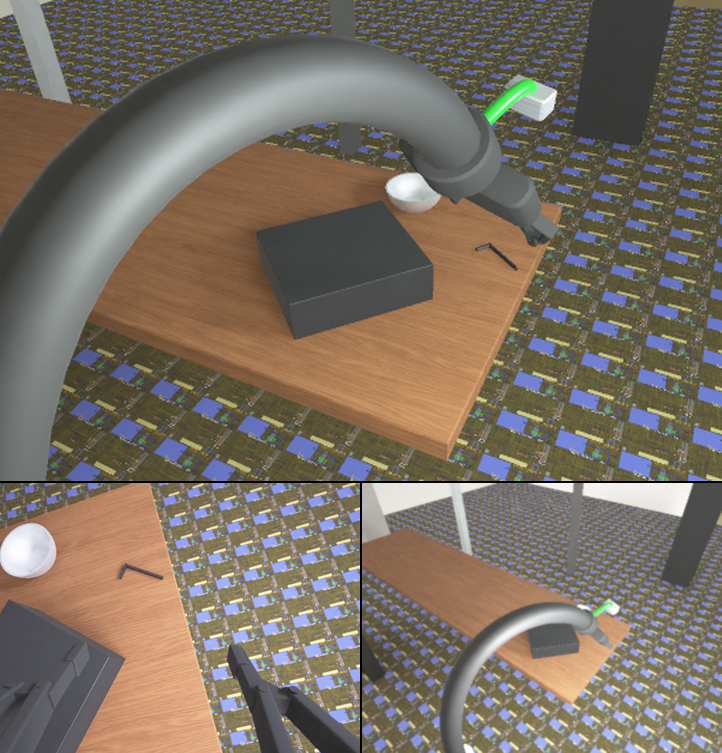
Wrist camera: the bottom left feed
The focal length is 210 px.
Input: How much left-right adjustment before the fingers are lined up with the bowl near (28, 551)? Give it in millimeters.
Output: left: 247
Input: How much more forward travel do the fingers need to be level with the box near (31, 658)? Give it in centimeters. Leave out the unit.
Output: 9.8
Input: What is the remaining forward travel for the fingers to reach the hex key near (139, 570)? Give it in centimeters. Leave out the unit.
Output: 21.6
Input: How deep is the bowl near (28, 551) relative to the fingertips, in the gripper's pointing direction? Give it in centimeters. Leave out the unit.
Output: 26.6
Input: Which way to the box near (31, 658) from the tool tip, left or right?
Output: left
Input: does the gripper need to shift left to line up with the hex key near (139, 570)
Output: yes
